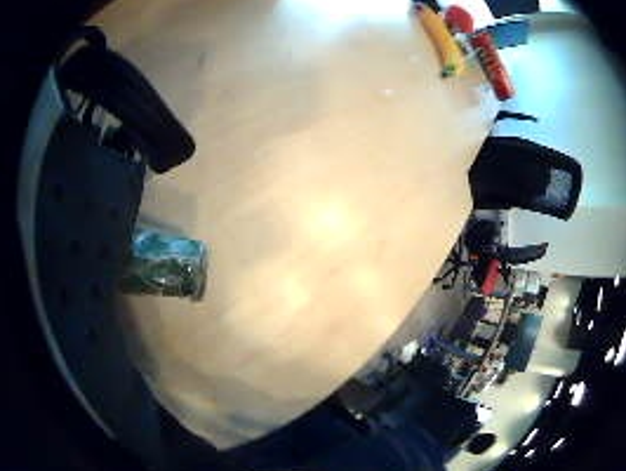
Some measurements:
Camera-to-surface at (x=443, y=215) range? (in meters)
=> Its depth is about 0.129 m.
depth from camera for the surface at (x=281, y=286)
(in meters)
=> Somewhere near 0.083 m.
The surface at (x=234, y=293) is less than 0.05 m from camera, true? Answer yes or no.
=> No
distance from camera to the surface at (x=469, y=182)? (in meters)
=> The surface at (x=469, y=182) sits about 0.151 m away.
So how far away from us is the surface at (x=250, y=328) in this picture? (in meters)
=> Roughly 0.079 m.
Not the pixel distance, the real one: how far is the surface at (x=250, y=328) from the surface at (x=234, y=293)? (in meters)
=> Estimated: 0.019 m.
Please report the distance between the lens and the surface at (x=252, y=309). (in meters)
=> The camera is 0.079 m from the surface at (x=252, y=309).
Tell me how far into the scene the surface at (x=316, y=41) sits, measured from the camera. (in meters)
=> Its depth is about 0.071 m.
